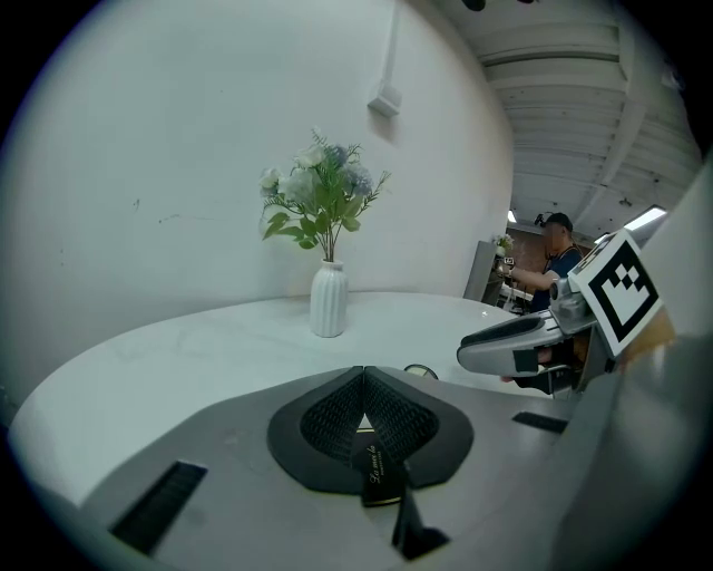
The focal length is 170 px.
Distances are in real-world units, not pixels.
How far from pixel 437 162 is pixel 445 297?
52.0 centimetres

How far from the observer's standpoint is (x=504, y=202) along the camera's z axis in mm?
1182

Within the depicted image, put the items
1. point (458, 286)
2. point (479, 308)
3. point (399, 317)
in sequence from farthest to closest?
point (458, 286) > point (479, 308) > point (399, 317)

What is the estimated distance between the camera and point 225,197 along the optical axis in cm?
25.0

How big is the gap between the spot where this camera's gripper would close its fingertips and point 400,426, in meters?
0.048

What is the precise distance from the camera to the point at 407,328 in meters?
0.341

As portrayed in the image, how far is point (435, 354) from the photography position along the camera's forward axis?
26.8 cm

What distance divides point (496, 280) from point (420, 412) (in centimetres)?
163.5

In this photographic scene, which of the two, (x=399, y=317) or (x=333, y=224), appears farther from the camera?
(x=399, y=317)

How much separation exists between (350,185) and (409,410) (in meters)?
0.291

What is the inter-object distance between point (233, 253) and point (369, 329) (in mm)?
312

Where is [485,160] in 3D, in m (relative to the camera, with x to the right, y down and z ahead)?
(0.786, -0.777, 0.754)

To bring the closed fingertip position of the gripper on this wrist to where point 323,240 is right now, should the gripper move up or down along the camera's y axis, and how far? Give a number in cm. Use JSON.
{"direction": "up", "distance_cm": 12.5}

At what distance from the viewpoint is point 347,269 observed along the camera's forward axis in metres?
0.463

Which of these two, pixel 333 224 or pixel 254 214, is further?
pixel 254 214

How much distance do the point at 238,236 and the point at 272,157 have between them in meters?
0.174

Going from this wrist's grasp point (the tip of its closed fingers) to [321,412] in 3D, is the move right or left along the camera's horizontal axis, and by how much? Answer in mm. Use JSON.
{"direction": "left", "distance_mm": 24}

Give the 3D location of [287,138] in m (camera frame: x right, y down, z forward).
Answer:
(-0.145, -0.302, 0.268)

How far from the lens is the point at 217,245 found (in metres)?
0.270

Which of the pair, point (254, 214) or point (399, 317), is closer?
point (254, 214)

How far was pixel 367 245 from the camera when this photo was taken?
0.478 metres

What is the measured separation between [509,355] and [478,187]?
109.6cm

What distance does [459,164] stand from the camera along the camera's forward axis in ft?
2.016

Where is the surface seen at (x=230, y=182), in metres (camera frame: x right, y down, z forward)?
(-0.242, -0.194, 0.244)

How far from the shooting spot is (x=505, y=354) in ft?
0.348

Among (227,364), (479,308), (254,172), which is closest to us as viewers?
(227,364)

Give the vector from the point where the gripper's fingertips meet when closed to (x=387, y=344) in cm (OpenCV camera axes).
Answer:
(4.2, 4.9, 17.2)
